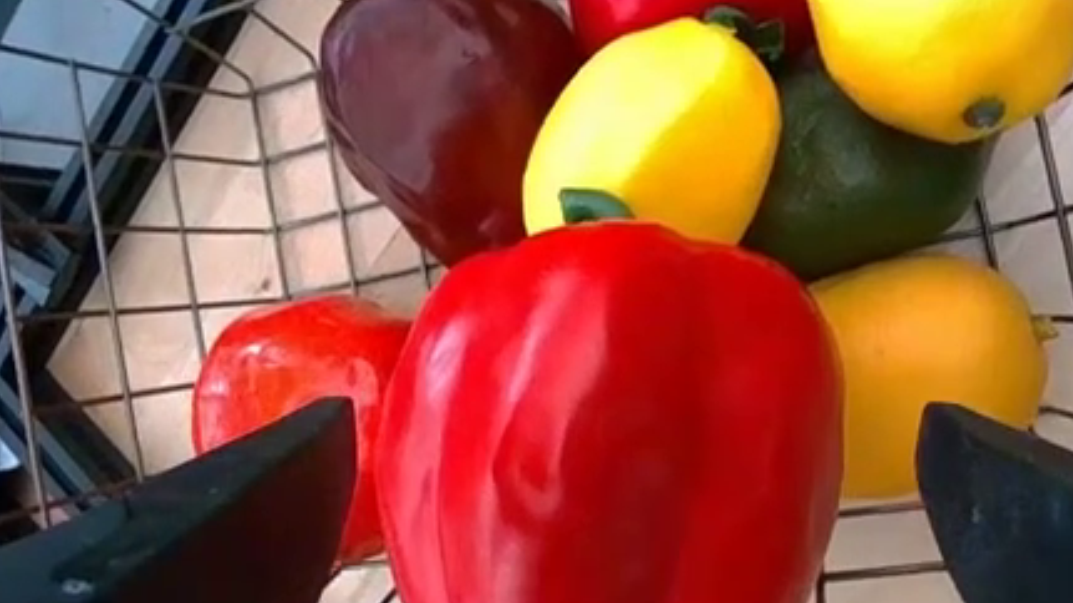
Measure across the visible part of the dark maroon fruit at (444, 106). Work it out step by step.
True size ≈ 6.7 cm
Opposite edges: (362, 186), (554, 1)
Apparent size = √((554 − 362)² + (186 − 1)²) = 267 px
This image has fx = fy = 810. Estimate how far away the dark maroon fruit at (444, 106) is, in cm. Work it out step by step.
Distance = focal length × true size ÷ apparent size = 810 × 6.7 ÷ 267 = 20.3 cm
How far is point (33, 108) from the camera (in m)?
1.448
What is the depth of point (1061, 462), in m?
0.085
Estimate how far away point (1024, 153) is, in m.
0.217
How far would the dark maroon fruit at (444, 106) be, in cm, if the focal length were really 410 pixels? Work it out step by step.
Distance = focal length × true size ÷ apparent size = 410 × 6.7 ÷ 267 = 10.3 cm
